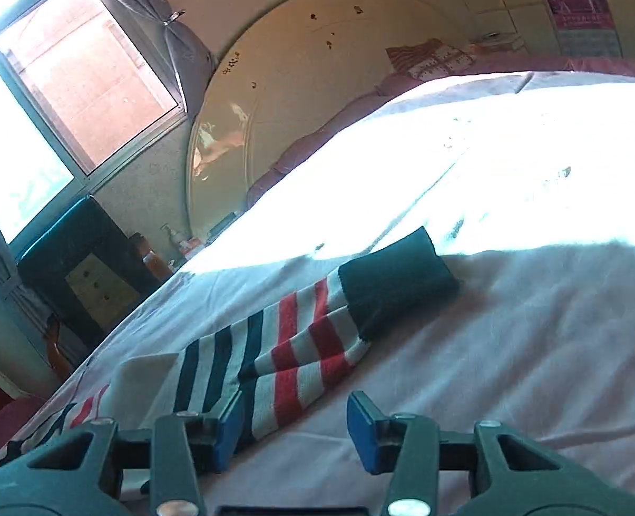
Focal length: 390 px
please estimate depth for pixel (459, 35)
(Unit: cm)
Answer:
205.9 cm
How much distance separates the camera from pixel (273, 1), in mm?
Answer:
1550 mm
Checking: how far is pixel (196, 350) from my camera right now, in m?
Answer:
0.366 m
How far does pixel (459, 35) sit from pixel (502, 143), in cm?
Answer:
222.2 cm
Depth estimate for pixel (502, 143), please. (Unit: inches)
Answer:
14.9 in
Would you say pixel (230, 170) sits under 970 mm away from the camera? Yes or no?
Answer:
No
